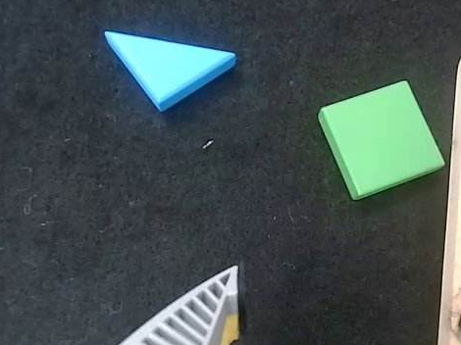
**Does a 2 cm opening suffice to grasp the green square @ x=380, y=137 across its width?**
no

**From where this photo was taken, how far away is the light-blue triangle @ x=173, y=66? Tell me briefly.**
The distance between the lens and the light-blue triangle @ x=173, y=66 is 15.9 cm.

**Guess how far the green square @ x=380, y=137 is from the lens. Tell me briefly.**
The distance from the camera to the green square @ x=380, y=137 is 15.9 cm.

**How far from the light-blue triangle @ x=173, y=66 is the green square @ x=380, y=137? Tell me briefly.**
A string stretched from the green square @ x=380, y=137 to the light-blue triangle @ x=173, y=66 would measure 7.8 cm.

